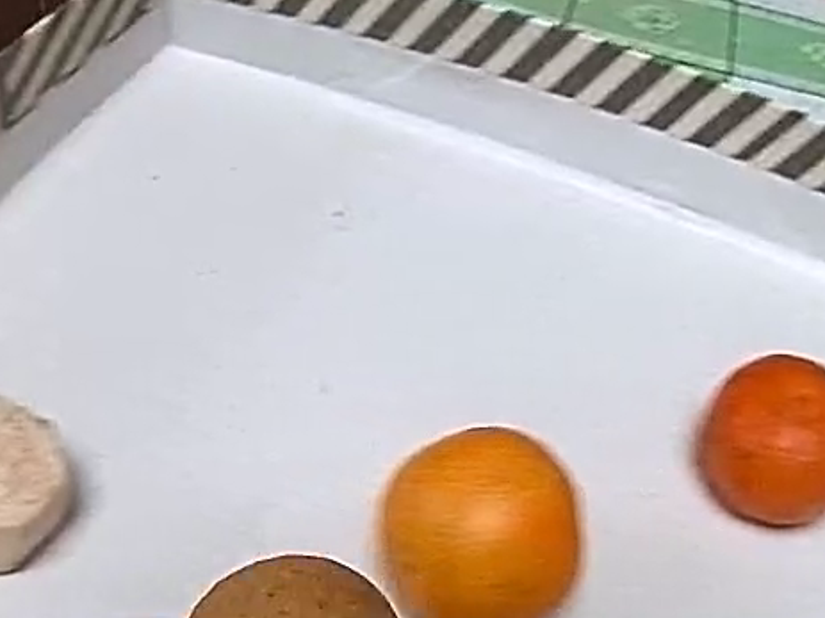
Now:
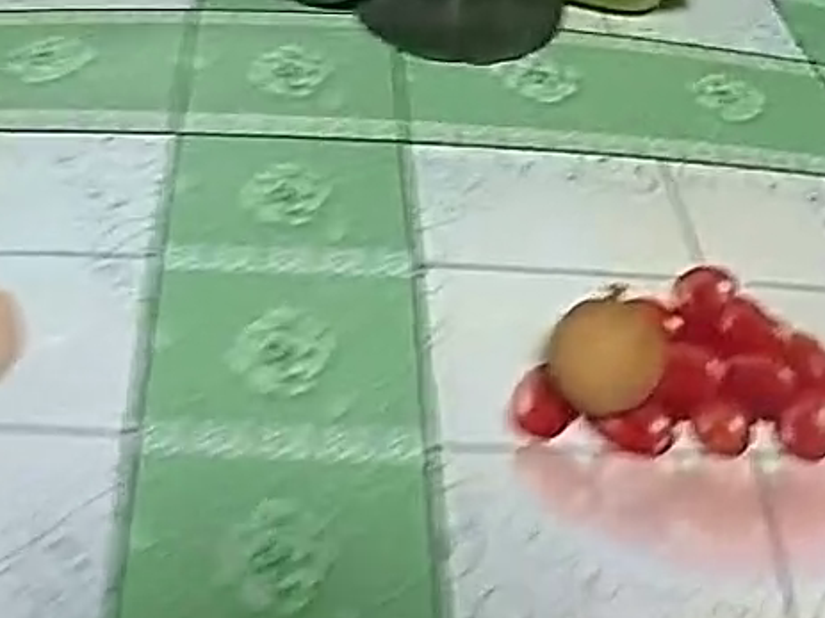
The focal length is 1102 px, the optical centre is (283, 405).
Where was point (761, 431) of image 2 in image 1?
out of view
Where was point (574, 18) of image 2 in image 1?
out of view
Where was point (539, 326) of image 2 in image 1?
out of view
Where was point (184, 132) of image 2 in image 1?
out of view
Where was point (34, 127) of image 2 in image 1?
out of view
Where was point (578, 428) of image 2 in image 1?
out of view
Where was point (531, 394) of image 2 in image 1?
out of view
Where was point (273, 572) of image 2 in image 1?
out of view
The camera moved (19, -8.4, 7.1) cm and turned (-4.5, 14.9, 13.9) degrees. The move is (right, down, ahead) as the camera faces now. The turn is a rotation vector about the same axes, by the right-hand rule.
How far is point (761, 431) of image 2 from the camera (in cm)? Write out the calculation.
Same point in image 1: out of view, so can't triangulate
Depth ≈ 21.7 cm
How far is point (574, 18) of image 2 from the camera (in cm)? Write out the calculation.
Same point in image 1: out of view, so can't triangulate
Depth ≈ 31.7 cm
